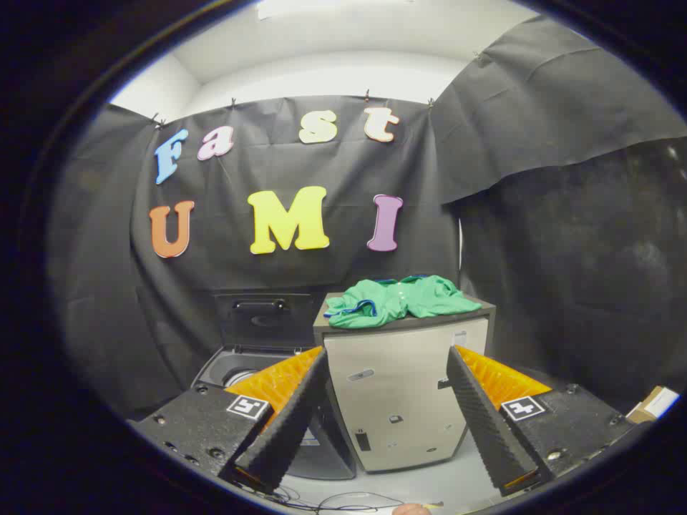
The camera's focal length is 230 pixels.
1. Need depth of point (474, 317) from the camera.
roughly 40.3 cm
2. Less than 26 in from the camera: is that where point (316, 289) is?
no
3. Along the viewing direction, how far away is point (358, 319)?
roughly 41.3 cm
